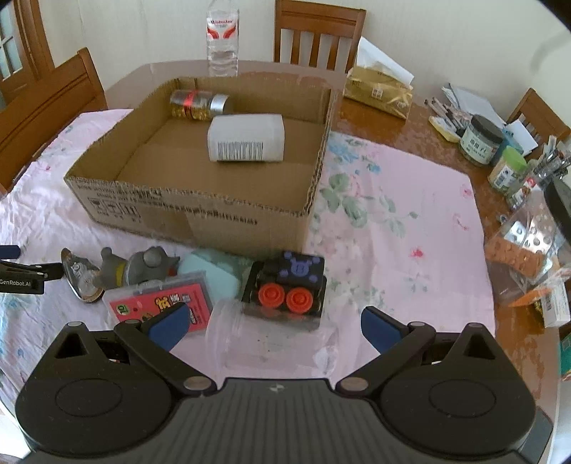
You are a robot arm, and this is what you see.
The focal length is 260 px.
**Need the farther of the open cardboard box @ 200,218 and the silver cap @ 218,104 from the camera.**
That's the silver cap.

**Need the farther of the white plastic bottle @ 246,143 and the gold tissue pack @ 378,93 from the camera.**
That's the gold tissue pack.

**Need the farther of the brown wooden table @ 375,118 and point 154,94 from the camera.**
That's the brown wooden table @ 375,118.

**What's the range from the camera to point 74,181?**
203 millimeters from the camera.

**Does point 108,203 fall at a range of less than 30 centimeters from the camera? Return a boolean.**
True

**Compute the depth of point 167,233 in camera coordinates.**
I'd estimate 243 millimeters.

